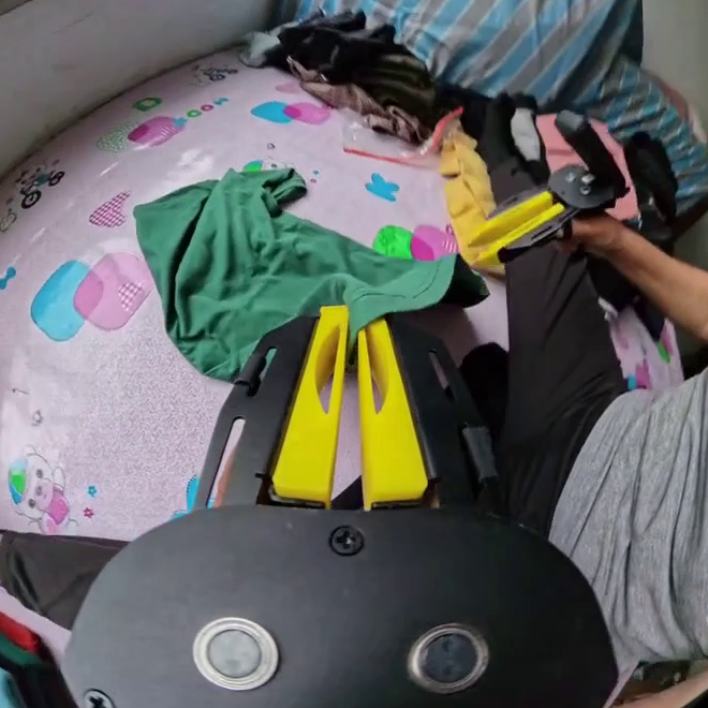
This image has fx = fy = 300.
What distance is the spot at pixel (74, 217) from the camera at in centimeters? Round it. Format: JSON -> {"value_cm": 45}
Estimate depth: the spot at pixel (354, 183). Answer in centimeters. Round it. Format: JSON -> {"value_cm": 68}
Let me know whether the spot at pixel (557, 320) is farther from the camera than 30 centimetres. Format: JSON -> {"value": true}
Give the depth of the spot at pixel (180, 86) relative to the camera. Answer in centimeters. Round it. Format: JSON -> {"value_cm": 67}
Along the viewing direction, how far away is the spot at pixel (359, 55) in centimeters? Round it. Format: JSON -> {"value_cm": 65}
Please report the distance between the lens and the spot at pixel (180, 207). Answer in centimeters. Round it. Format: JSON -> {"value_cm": 52}
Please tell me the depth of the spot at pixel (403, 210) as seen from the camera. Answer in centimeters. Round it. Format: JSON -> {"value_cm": 69}
